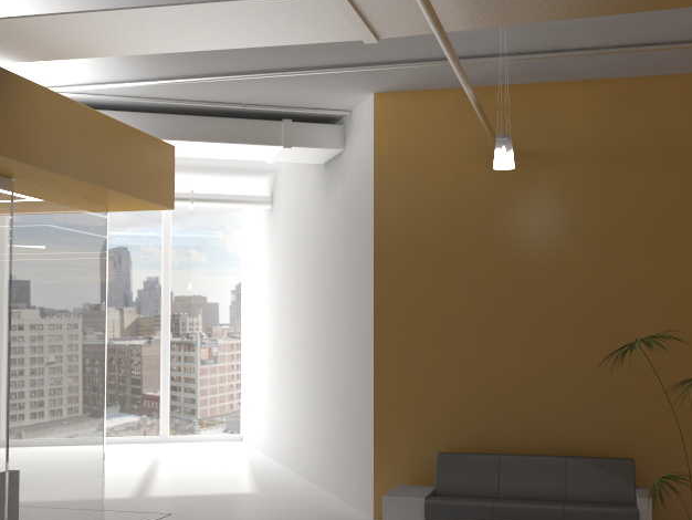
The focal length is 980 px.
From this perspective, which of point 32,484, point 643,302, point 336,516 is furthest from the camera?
point 336,516

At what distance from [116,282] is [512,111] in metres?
9.58

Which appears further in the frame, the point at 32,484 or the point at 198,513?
the point at 198,513

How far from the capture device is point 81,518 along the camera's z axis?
31.4ft

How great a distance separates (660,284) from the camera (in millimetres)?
9641

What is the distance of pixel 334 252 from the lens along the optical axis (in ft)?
39.1

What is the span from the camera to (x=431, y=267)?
1021 centimetres

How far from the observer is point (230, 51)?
899 centimetres

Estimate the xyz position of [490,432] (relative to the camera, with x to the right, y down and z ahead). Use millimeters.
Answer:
(1465, 1747, 9930)

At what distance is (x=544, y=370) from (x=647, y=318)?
1120 mm

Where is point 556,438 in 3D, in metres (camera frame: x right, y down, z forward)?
(2.10, 1.78, 9.77)

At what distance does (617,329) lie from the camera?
9707 millimetres

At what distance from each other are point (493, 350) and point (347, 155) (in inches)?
117

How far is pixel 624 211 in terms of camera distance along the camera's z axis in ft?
32.1

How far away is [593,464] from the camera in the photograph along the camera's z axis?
30.5ft

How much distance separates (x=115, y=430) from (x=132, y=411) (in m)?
0.45

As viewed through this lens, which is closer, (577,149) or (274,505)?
(577,149)

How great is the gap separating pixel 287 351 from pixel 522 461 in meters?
5.52

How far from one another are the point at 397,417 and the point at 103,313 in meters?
3.24

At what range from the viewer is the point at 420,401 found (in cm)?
1013

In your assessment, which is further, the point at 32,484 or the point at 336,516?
the point at 336,516

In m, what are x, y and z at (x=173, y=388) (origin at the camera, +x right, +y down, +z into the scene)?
(-3.13, 2.33, 17.64)

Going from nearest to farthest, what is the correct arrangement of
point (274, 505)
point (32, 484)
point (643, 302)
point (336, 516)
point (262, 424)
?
1. point (32, 484)
2. point (643, 302)
3. point (336, 516)
4. point (274, 505)
5. point (262, 424)
